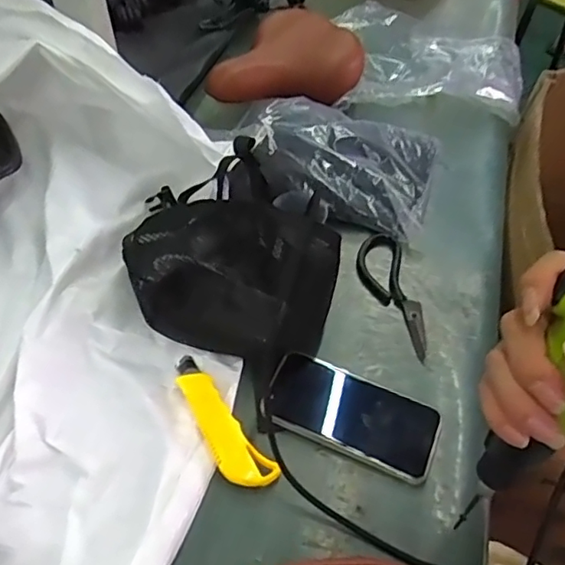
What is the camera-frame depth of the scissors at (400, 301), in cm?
62.3
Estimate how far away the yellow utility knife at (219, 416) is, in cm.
52.2
